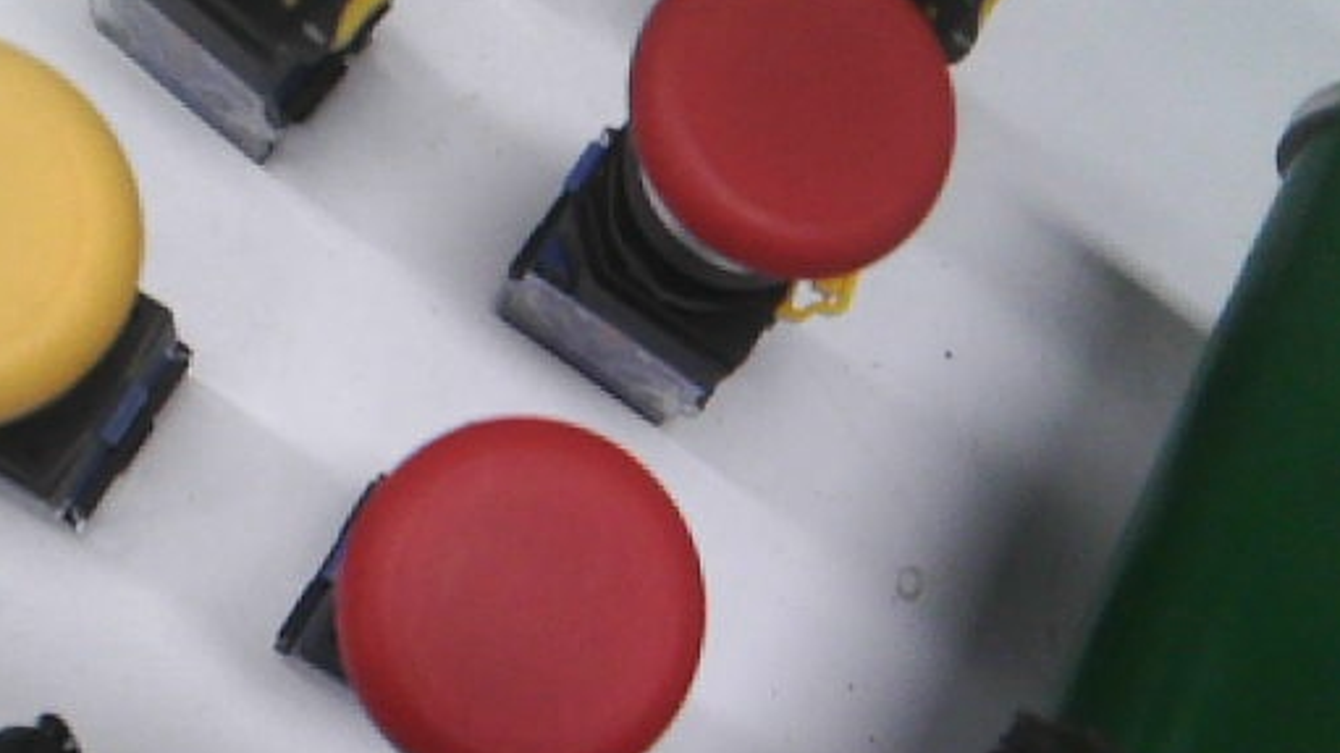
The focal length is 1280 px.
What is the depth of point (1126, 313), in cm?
24.0
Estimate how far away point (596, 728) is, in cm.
12.8
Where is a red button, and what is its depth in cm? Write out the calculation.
Location: (523, 599)
Edges: (390, 475), (653, 738)
Size in the image = √((653 - 390)² + (738 - 475)²) = 372 px
Real size ≈ 3.8 cm
Distance from the camera = focal length × real size / size in the image = 1280 × 3.8 / 372 = 13.1 cm
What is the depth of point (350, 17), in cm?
17.2
